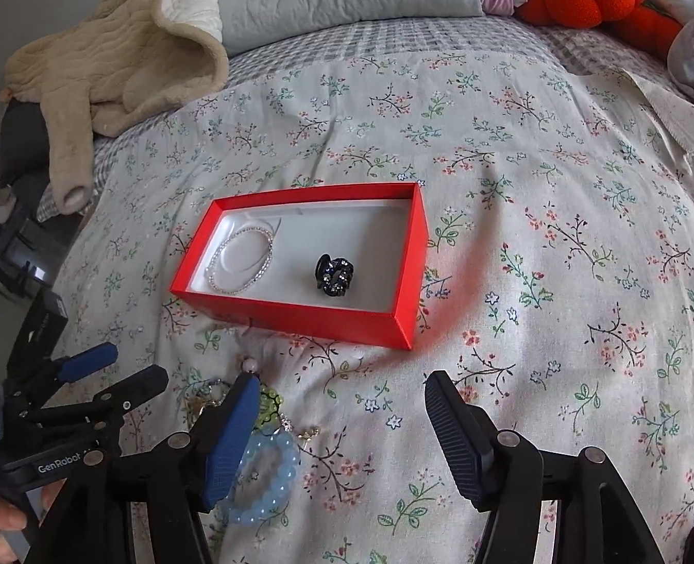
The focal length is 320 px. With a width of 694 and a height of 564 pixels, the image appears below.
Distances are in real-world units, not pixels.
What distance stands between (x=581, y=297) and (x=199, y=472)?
0.241m

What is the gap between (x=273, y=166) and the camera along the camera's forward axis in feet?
1.173

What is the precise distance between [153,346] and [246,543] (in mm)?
206

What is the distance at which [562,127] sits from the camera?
274mm

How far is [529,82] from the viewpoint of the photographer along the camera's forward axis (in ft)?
0.957

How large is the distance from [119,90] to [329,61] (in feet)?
2.414

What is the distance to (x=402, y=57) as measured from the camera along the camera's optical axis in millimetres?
350

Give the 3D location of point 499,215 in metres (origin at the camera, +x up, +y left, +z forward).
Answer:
(0.052, -0.118, 0.222)

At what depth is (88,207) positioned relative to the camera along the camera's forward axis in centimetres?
64.6

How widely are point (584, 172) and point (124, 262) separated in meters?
0.539

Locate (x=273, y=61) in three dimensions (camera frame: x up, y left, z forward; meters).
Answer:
(0.399, 0.129, 0.462)

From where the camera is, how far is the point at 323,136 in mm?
365

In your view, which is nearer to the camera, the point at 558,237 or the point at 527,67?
the point at 558,237

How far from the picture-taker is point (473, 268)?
0.703 feet

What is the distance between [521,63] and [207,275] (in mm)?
455

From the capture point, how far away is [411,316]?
0.636ft

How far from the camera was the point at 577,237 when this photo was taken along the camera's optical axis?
204 mm

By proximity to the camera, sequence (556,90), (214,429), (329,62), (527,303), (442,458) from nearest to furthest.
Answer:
(214,429), (442,458), (527,303), (556,90), (329,62)

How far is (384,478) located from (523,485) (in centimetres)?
13.2

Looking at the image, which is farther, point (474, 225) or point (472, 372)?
point (474, 225)

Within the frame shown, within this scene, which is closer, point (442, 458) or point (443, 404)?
point (443, 404)

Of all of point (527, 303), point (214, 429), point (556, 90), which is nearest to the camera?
point (214, 429)

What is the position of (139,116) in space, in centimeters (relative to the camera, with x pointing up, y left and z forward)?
(40.0, 48.8, 56.1)
